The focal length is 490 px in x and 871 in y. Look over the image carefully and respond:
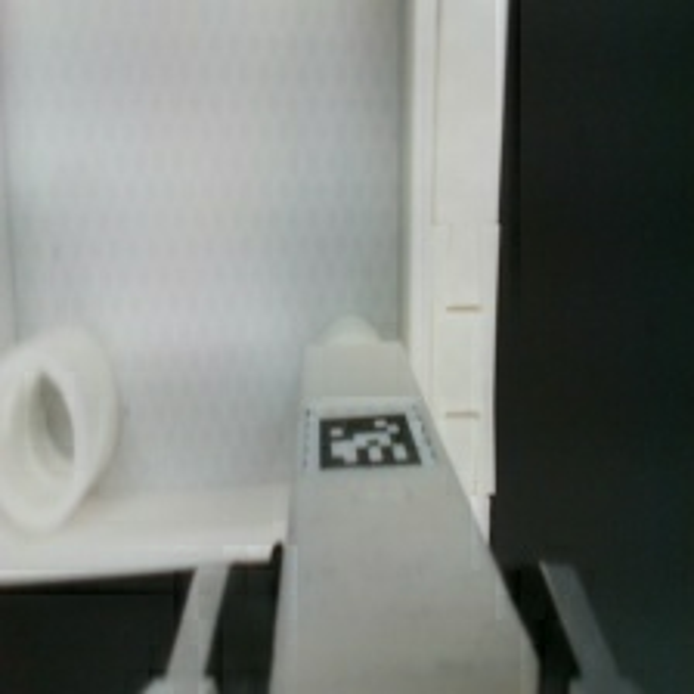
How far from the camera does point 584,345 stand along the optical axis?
189 mm

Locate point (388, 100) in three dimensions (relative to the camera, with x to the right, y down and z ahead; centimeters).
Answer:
(1.3, -4.9, 17.5)

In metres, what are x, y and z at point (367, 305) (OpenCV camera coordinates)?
(0.006, -0.008, 0.182)

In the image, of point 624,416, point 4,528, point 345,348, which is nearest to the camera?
point 345,348

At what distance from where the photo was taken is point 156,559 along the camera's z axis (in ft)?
0.530

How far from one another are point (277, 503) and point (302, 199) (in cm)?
6.2

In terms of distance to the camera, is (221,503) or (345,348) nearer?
(345,348)

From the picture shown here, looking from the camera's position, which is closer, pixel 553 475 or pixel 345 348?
pixel 345 348

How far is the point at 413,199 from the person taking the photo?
0.508 ft

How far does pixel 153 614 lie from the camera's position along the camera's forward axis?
0.638ft

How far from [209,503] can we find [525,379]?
0.122m

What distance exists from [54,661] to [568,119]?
0.757ft

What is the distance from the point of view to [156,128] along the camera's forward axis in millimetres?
173

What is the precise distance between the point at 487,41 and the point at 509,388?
0.075 meters

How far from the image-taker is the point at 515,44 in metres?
0.177

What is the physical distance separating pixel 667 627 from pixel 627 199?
0.101 m

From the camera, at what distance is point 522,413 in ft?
0.624

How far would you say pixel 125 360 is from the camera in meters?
0.180

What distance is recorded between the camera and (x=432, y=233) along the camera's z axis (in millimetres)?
156

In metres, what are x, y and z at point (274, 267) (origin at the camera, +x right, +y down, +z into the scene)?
(-0.029, -0.015, 0.180)

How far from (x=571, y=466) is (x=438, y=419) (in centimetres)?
6.6

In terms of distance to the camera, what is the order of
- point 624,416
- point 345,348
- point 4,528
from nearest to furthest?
point 345,348 → point 4,528 → point 624,416
